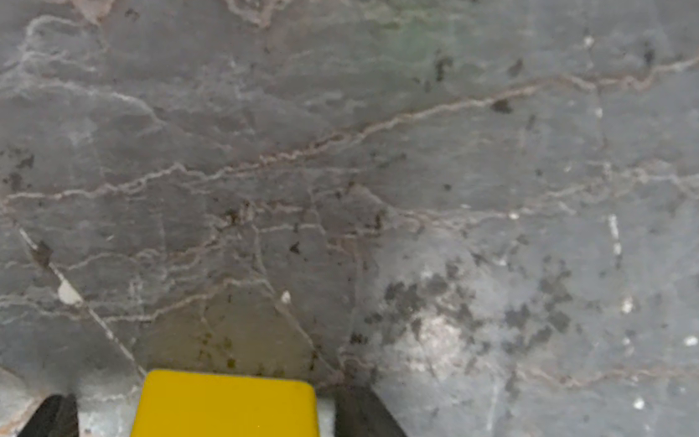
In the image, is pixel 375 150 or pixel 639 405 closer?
pixel 375 150

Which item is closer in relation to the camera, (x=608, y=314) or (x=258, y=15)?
(x=258, y=15)

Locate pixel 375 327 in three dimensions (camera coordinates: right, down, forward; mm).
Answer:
(3, 16, 99)

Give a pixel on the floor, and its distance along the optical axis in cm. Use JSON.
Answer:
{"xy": [271, 25], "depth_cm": 7.6}

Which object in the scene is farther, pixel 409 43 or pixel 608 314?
pixel 608 314

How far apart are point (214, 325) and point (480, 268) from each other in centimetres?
4.3

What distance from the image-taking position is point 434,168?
0.088 metres

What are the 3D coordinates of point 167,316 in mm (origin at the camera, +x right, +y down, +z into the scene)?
(-31, 15, 94)

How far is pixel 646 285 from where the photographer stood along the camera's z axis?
0.101 metres

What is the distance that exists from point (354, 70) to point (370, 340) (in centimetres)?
4.2

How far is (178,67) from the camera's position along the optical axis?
0.076 meters

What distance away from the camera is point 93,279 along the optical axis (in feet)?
0.291

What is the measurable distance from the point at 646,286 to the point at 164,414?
0.246 feet

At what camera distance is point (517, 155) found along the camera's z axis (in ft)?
0.293

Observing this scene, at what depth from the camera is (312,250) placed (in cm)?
9.2

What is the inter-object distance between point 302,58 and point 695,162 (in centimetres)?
5.6

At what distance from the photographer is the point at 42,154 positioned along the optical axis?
0.258 ft

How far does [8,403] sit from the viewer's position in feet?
0.319
